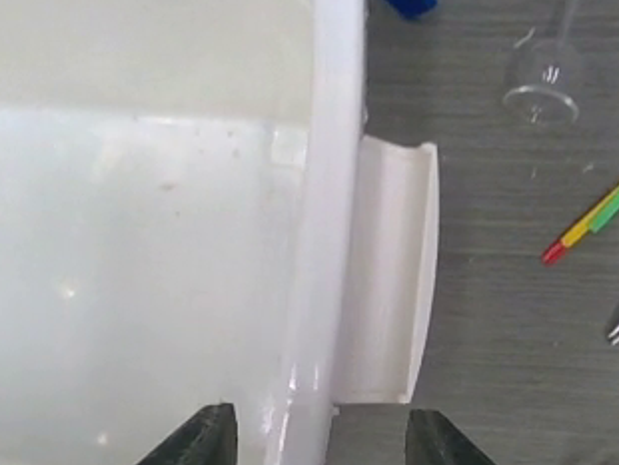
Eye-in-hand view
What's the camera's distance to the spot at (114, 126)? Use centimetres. 43 centimetres
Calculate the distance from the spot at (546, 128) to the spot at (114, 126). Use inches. 9 inches
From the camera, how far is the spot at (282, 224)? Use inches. 16 inches
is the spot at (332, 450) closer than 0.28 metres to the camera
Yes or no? no
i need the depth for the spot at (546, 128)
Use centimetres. 39 centimetres
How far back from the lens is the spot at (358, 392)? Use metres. 0.22 metres
